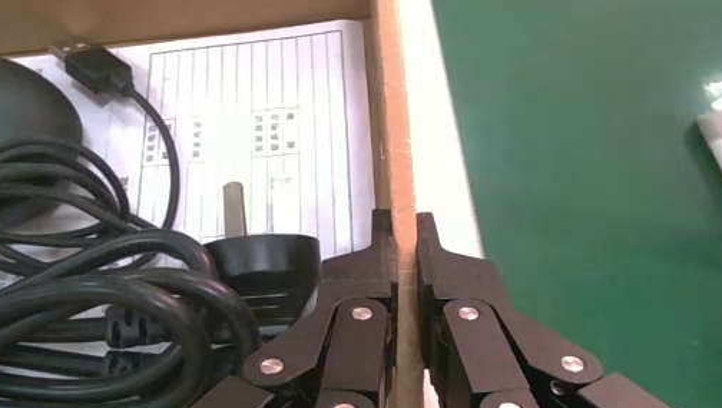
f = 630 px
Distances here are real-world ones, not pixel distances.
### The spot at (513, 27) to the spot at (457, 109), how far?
7.4 inches.

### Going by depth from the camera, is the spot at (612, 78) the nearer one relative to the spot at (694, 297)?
No.

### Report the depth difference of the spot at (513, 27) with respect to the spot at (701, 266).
6.9 inches.

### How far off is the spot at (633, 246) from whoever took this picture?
35.5 inches.

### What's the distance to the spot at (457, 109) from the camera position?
39.6 inches.

